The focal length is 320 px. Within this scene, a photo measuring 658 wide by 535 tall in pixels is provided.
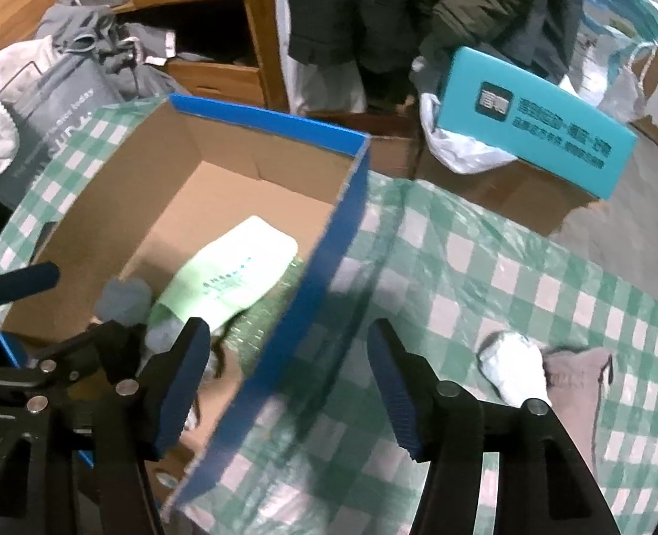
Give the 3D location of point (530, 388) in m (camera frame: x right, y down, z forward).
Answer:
(0.179, 0.108, 0.231)

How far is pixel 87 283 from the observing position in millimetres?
269

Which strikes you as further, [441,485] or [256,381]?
[256,381]

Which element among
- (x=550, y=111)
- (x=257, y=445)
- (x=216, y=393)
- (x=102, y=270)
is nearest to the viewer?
(x=257, y=445)

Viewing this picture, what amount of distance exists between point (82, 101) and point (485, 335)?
2.404 feet

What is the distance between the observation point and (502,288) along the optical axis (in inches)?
11.68

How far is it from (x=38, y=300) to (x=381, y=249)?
0.337 meters

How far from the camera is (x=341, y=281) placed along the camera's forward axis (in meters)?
0.298

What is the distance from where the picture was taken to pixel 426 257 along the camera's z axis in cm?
30.2

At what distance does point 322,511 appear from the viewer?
215 mm

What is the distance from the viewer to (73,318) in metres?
0.264

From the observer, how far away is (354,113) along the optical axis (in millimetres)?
714

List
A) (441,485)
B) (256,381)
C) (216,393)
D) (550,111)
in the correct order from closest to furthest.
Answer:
1. (441,485)
2. (256,381)
3. (216,393)
4. (550,111)

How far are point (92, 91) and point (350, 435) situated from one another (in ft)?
2.270

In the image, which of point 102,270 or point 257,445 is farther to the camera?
point 102,270

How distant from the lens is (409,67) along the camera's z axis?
491mm

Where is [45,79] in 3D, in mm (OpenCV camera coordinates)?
(-486, -324, 327)

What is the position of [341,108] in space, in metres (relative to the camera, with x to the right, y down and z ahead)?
(0.040, -0.397, 0.747)

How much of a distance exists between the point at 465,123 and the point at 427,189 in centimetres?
19.6

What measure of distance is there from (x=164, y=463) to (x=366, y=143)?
0.299 meters

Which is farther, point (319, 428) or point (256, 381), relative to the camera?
point (319, 428)

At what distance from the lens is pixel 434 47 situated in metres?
0.371

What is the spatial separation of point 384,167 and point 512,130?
1.106 feet
